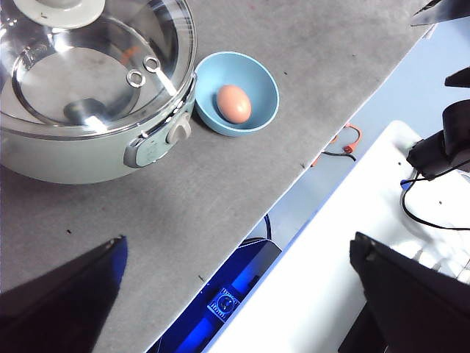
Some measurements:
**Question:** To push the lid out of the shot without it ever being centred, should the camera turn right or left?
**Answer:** right

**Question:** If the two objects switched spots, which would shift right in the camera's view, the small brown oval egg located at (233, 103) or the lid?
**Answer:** the lid

